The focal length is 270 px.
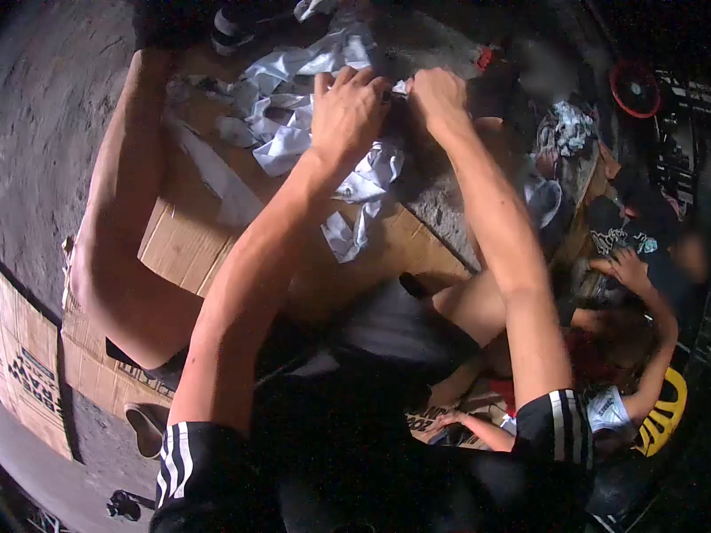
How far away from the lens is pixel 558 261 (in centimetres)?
81.5

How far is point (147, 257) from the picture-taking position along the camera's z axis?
397mm

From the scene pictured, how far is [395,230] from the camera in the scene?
22.28 inches

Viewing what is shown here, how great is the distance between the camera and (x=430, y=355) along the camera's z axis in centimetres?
50.7

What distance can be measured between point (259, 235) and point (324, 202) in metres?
0.256

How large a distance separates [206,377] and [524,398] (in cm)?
30.3

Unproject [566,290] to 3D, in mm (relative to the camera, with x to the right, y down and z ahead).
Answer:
(796, 87, 801)

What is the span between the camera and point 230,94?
36.0 cm

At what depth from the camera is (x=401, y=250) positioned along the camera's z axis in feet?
1.878

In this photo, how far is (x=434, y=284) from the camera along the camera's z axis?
0.607 meters

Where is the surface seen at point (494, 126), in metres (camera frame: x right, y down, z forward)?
(0.298, -0.299, 0.472)

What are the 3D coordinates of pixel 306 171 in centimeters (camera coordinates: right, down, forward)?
(-5.2, -10.1, 27.6)

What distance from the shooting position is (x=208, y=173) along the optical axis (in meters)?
0.395

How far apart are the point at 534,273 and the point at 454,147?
180 millimetres

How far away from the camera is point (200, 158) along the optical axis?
1.256ft
